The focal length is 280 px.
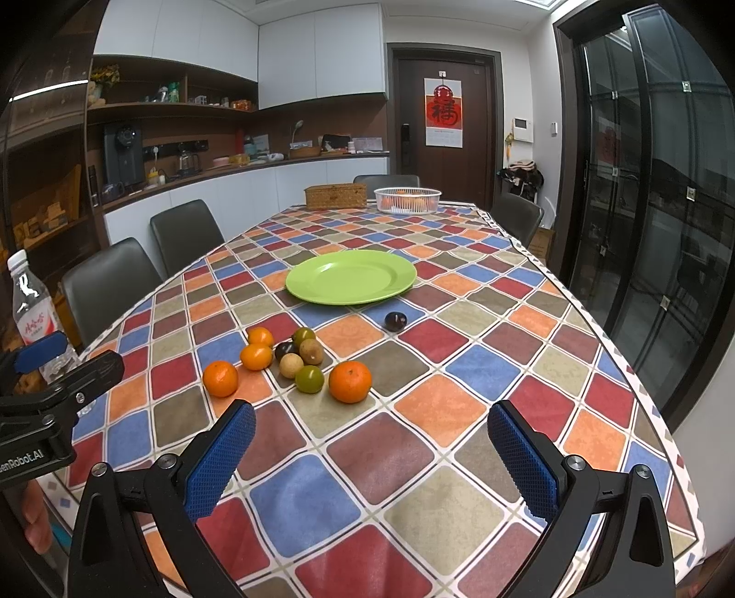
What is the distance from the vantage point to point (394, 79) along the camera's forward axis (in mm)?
1750

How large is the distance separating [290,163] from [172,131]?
3.247 ft

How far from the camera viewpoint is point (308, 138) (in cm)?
205.6

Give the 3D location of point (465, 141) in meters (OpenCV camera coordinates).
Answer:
(0.837, -1.564, 2.085)

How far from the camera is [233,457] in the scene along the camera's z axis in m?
0.08

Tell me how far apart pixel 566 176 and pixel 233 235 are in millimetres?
2225

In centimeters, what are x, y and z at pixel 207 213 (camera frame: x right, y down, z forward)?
(-81.6, -51.4, 117.3)

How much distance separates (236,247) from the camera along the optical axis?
74.3 centimetres

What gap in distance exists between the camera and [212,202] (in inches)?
51.25

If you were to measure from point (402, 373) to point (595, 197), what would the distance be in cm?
192.7

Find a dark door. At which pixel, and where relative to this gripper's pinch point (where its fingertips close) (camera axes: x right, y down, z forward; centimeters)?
(476,126), offset (93.4, -173.6, 186.2)

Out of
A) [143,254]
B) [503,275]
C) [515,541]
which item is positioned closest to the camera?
[515,541]

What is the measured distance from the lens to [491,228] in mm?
796

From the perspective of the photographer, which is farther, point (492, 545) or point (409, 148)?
point (409, 148)

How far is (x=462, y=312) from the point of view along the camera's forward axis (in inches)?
15.65

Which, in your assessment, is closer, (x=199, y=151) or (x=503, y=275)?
(x=503, y=275)

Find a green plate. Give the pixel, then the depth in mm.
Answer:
(352, 277), 494 mm

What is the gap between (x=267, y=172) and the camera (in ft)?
6.03

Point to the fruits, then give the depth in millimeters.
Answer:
(294, 361), 281 millimeters

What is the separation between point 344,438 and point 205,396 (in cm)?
16.4
